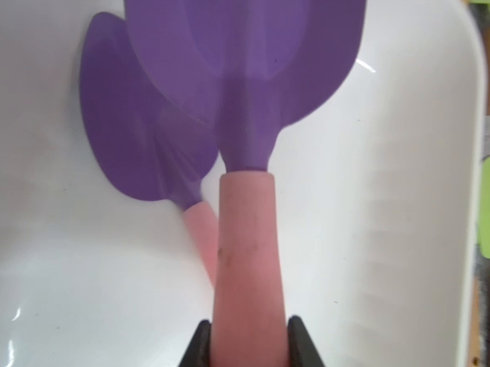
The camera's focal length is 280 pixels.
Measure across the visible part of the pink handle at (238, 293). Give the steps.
Actual size: about 1.9 cm
Edge pixels: (214, 293), (282, 293)
Apparent size = 282 - 214 = 68 px
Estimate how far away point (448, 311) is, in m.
0.168
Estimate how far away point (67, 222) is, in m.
0.147
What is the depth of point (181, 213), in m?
0.168
